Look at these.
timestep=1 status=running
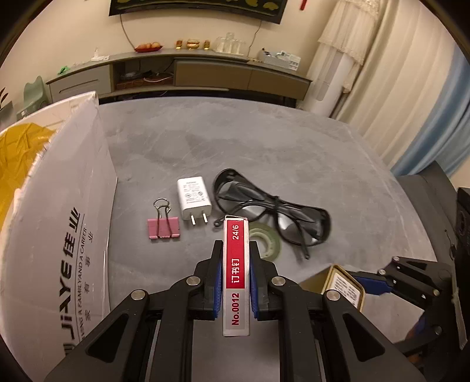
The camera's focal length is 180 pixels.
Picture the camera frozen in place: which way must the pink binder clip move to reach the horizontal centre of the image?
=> right
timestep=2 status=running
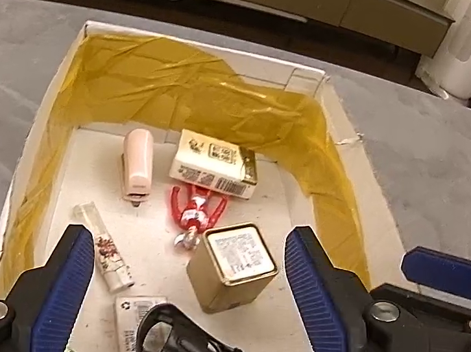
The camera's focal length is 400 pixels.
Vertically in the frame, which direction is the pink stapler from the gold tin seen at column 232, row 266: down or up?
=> up
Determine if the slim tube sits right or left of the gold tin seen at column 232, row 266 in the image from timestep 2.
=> left
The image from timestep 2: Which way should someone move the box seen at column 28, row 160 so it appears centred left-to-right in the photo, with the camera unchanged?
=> right
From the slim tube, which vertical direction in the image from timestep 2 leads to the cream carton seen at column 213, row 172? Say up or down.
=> up
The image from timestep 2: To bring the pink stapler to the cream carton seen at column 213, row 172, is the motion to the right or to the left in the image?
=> right
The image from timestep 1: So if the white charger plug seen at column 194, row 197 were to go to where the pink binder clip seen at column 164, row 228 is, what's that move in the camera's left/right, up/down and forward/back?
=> left 1.1 in; down 1.2 in; back 0.6 in
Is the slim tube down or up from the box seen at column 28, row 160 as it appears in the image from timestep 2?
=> down
